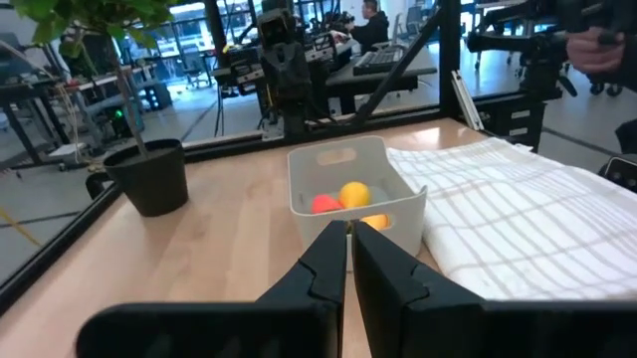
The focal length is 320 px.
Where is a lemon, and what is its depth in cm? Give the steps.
Position in the image: (354, 197)
Endpoints: (339, 195), (370, 195)
Size in pixels = 370 - 339 = 31 px
Actual size ≈ 3.9 cm
Depth = focal length × actual size / size in pixels = 320 × 3.9 / 31 = 40.3 cm
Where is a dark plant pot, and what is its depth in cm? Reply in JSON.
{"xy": [149, 178], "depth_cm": 48.3}
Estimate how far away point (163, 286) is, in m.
0.365
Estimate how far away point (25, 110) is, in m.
3.594
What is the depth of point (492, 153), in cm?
53.2
